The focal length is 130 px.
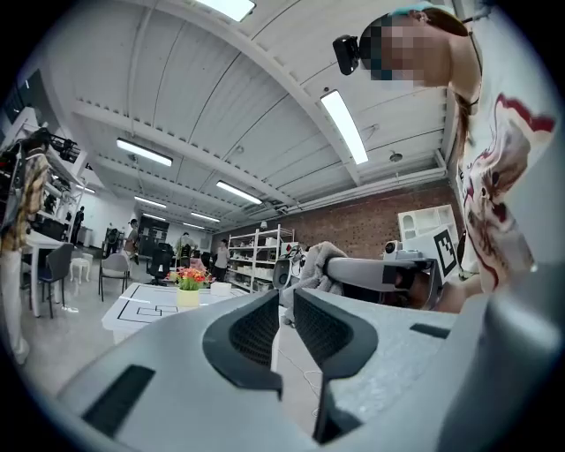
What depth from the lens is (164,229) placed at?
481.4cm

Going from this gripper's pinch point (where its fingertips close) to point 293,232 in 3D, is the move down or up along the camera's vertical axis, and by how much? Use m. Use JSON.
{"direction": "down", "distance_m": 0.193}

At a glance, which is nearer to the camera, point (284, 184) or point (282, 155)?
point (282, 155)

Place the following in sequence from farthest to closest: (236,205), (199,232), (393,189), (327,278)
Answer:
(199,232), (236,205), (393,189), (327,278)

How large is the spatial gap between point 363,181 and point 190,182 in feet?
15.055

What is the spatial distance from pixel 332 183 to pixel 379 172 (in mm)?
1100

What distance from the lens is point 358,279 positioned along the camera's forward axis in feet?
0.390

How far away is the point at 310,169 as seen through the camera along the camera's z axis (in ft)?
8.942

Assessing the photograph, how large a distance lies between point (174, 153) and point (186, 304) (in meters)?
3.108

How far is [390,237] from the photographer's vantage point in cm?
227.1

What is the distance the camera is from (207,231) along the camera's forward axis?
6275 millimetres

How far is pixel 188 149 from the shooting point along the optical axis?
196.8cm

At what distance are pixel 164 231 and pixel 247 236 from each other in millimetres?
4093

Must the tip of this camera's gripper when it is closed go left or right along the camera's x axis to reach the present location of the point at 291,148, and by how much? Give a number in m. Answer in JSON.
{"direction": "right", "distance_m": 0.132}

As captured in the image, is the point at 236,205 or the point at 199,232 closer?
the point at 236,205

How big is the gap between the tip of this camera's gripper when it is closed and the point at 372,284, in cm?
8.1

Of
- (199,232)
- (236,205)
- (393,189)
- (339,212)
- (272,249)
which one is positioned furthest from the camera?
(199,232)

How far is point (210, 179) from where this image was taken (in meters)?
3.199

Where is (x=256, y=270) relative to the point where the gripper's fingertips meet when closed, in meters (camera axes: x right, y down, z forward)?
(-0.816, 1.316, 3.669)

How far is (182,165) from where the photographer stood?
258.0cm

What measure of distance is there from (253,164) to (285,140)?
92.7cm

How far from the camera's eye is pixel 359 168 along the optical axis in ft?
7.949

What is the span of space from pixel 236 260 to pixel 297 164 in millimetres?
4172

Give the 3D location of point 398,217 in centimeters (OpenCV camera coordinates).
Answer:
(210.1, -12.2, 201.0)

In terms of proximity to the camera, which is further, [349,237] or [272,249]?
[272,249]

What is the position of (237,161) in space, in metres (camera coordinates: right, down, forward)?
(-0.960, -1.305, 2.569)

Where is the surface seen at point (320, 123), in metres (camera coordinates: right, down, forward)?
(0.467, -1.310, 1.456)
